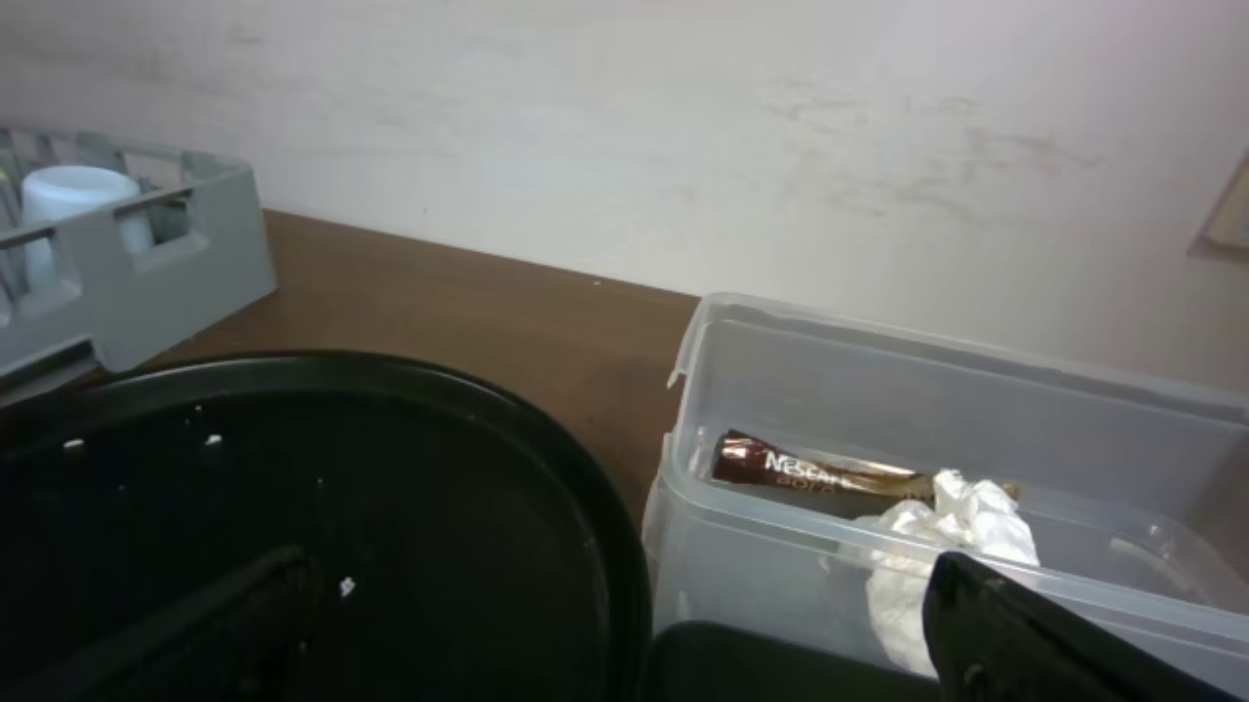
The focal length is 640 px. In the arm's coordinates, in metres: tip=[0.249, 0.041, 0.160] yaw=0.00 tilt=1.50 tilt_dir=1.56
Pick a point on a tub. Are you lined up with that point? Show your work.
Tub: at (781, 556)
Where the gripper would land if lowered straight down: below the picture
Gap right in the picture: about 0.066 m
Gap up in the picture: about 0.091 m
Picture right, in the arm's axes = (cos(yaw), sin(yaw)) = (cos(0.00), sin(0.00)) = (1.000, 0.000)
Picture up, in the arm's axes = (-sin(yaw), cos(yaw)) = (0.000, 1.000)
Move = gap right * picture right + gap up * picture up = 0.066 * (1.000, 0.000) + 0.091 * (0.000, 1.000) = (0.066, 0.091) m
New position = tip + move = (0.249, 0.041) + (0.066, 0.091) = (0.315, 0.132) m
Distance to move = sqrt(0.066^2 + 0.091^2) = 0.112 m
Lined up (within 0.02 m)? 0.112 >= 0.02, so no
